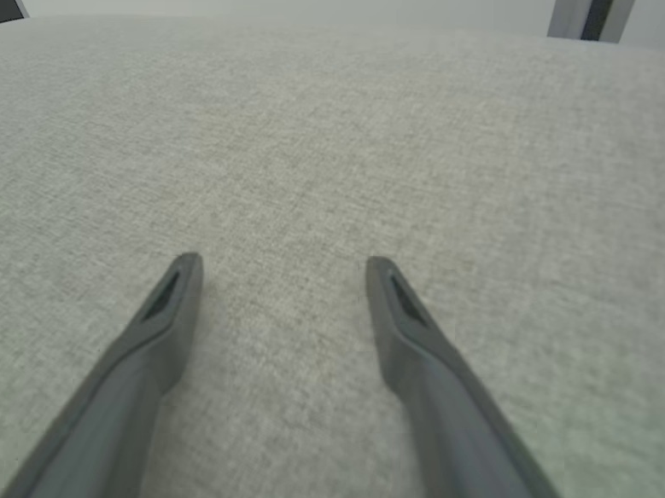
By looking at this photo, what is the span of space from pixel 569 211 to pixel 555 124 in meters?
0.045

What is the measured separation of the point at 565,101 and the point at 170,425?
0.165 metres

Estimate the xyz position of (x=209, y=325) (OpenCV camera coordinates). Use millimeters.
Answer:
(-29, 18, 96)

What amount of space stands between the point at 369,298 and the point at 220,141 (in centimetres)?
9.0

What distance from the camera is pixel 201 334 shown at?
9.4 cm

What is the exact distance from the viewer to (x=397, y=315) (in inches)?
3.38

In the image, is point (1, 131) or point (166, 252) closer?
point (166, 252)

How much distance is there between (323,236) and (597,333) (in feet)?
0.212

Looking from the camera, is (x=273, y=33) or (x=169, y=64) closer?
(x=169, y=64)

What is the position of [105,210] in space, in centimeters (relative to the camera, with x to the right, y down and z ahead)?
(-7.2, -1.2, 12.7)

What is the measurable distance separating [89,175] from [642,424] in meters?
0.166

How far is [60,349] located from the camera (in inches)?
3.65

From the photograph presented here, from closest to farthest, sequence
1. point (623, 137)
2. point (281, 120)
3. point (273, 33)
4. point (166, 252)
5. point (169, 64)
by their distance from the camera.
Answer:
1. point (166, 252)
2. point (623, 137)
3. point (281, 120)
4. point (169, 64)
5. point (273, 33)

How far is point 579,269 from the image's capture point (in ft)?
0.338

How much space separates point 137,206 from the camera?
127 mm

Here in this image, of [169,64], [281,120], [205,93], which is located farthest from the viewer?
[169,64]

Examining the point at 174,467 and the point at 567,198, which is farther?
the point at 567,198

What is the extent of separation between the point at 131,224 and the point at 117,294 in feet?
0.088

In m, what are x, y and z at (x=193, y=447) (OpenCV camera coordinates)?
(-0.026, 0.038, 0.077)

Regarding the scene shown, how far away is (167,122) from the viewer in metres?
0.172

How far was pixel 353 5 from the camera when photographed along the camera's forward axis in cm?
53.7

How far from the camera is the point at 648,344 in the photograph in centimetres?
8.9

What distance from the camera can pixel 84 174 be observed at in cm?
14.2
